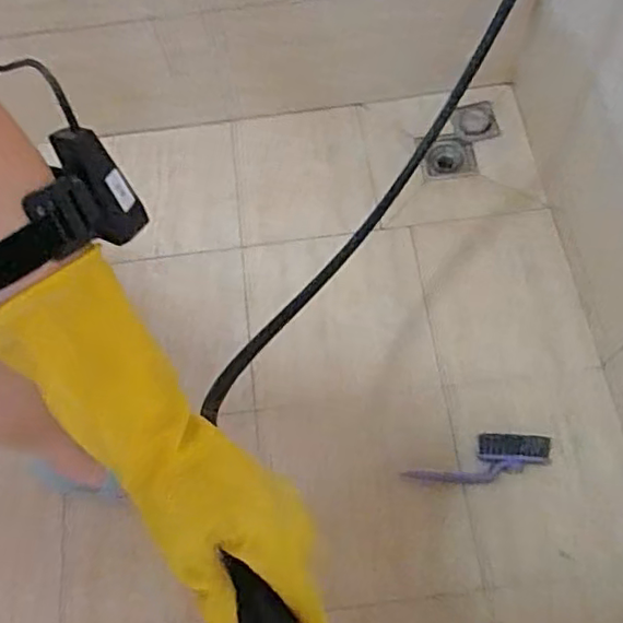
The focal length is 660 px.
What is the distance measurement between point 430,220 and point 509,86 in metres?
0.345

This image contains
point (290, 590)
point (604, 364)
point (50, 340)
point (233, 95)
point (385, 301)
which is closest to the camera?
point (50, 340)

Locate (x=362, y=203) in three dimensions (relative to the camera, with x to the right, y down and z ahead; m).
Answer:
(0.091, -0.193, 1.189)

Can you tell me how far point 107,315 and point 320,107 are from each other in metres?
1.040

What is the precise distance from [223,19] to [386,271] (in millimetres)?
503

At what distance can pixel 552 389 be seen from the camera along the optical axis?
1.039m

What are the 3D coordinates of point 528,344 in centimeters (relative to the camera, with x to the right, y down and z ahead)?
(34.8, 5.3, 106.2)

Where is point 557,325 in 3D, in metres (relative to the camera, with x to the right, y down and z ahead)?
(0.392, 0.022, 1.055)

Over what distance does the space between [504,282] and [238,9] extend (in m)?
0.630

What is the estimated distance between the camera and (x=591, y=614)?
0.903 meters

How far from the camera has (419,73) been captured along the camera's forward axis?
1.243 metres

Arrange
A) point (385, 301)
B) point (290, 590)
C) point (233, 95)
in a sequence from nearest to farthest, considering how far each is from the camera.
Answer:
point (290, 590)
point (385, 301)
point (233, 95)

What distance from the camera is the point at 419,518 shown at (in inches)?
39.91

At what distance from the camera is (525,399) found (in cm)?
104.7

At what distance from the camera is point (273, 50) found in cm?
118.9

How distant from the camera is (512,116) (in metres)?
1.252

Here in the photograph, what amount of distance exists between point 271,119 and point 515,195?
1.581ft

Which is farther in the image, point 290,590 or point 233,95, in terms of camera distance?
point 233,95

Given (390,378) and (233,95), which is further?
(233,95)

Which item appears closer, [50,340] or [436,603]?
[50,340]

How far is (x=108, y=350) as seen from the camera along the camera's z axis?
359 millimetres

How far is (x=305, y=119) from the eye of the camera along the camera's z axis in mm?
1279

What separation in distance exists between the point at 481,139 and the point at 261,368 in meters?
0.603
